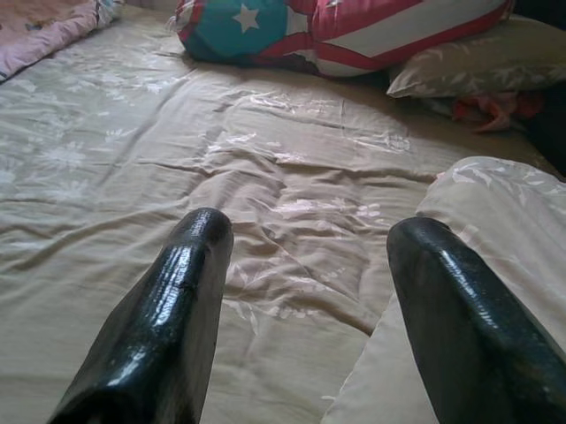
(1) Compared to the point at (39,113), how much farther from the lens is the point at (280,79)?
[A] 27.2 centimetres
[B] 117.1 centimetres
[C] 13.1 centimetres
[D] 56.4 centimetres
Solution: [A] 27.2 centimetres
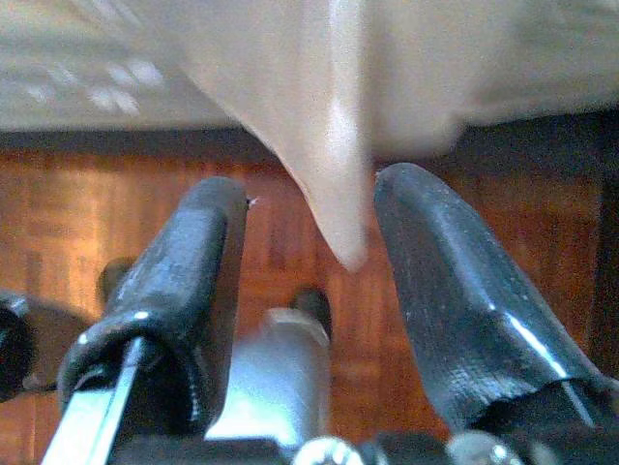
(2) Compared to the point at (431,396), how much farther from the lens is the point at (80,235)?
[A] 35.8 centimetres
[B] 62.2 centimetres
Solution: [B] 62.2 centimetres
